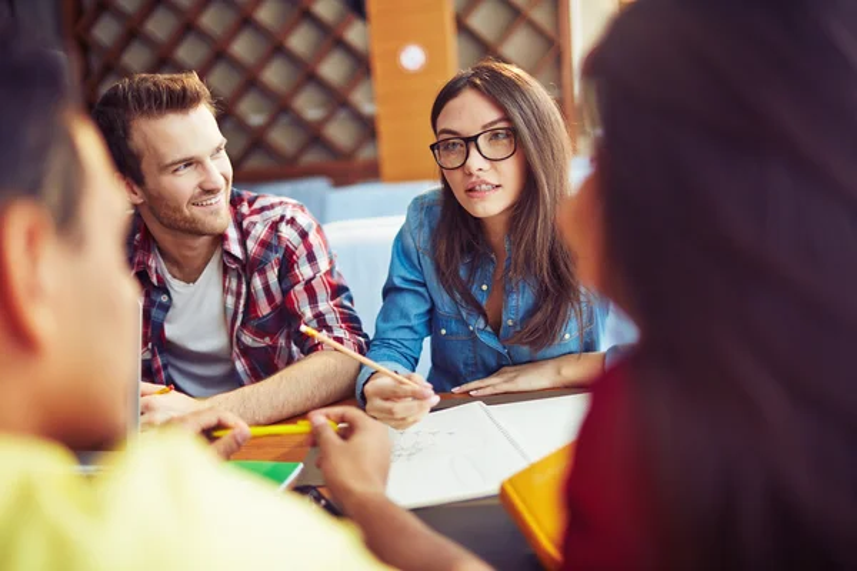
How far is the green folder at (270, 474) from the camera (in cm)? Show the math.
Edges: (228, 462), (303, 465)
Actual span: about 5.4 cm
Span in the image = sqrt((303 - 228)^2 + (465 - 462)^2) = 75 px
Focal length: about 790 px
Depth = focal length * actual span / span in the image = 790 * 5.4 / 75 = 56.9 cm
